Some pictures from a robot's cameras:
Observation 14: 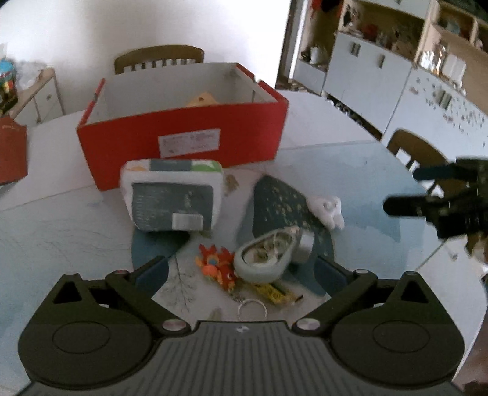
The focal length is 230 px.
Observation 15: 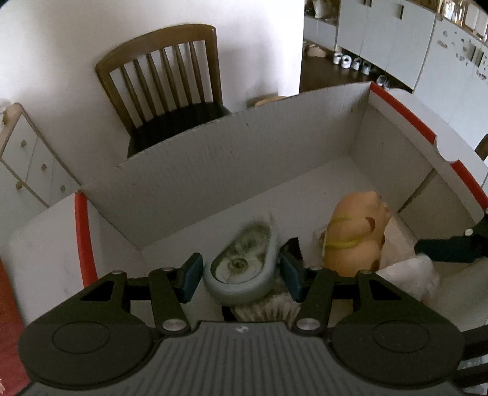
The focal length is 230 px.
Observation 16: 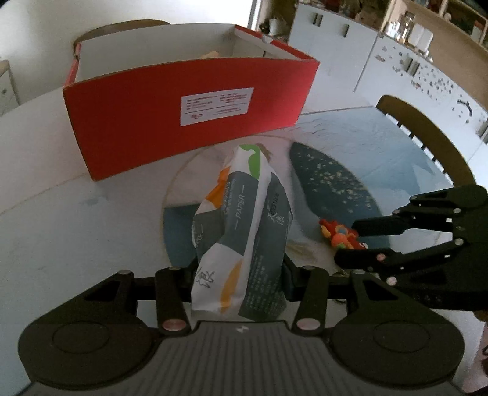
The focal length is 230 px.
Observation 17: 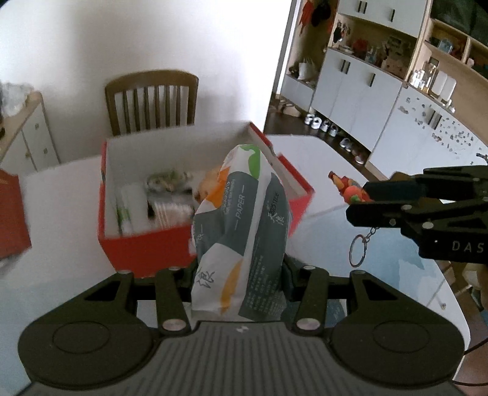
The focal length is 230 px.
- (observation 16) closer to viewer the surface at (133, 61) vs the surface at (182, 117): The surface at (182, 117).
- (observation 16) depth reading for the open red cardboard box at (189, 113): 20 centimeters.
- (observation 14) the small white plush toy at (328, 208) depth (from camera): 28 centimeters.
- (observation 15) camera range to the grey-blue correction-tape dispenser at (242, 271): 14 centimeters.
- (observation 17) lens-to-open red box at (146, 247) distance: 24 centimeters.
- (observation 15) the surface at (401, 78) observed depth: 142 centimeters.
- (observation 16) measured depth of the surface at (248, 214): 11 centimeters.
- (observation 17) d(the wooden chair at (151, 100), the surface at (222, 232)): 113 centimeters.
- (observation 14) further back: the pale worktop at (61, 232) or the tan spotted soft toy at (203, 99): The tan spotted soft toy.
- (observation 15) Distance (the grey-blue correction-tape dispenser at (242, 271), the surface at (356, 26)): 244 centimeters.
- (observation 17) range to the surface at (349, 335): 5 centimeters.
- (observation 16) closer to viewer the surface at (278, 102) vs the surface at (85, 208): The surface at (85, 208).
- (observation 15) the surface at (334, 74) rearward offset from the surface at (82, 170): 93 centimeters.
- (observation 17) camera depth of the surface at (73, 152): 97 centimeters.
